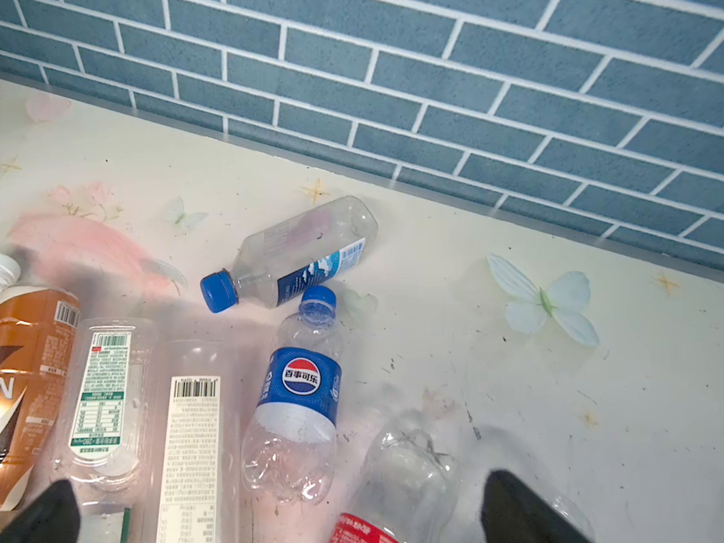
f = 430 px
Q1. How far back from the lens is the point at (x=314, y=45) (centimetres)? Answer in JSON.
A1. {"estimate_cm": 41.8}

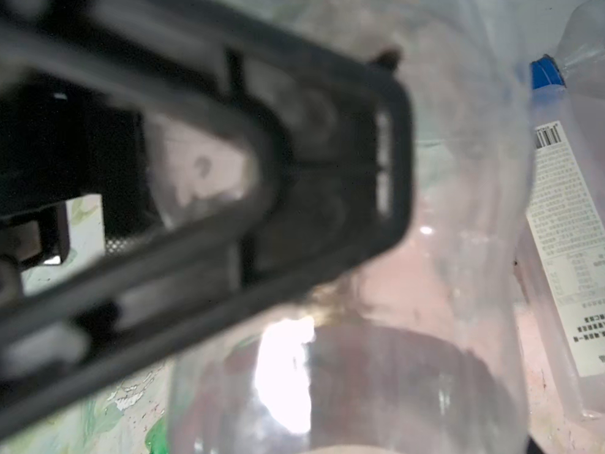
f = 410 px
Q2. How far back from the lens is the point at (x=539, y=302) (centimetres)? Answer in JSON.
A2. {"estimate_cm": 20.2}

